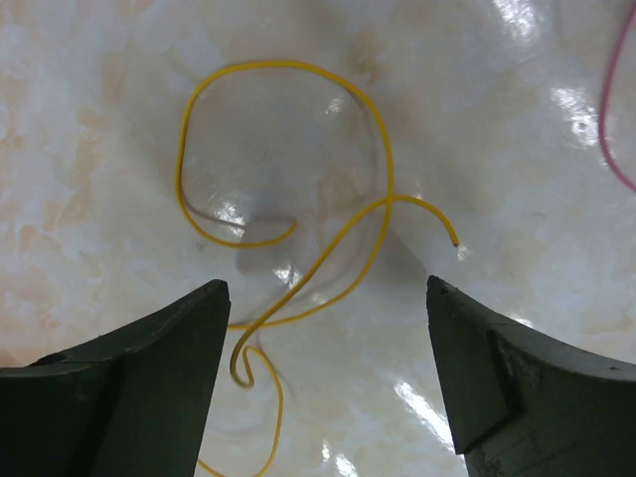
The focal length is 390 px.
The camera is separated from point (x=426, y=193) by 141 millimeters.
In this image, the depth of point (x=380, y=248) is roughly 152 millimeters.
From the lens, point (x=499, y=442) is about 85 millimeters away.
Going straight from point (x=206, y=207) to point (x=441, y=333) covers 99 millimeters.
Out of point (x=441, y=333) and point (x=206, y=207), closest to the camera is point (x=441, y=333).
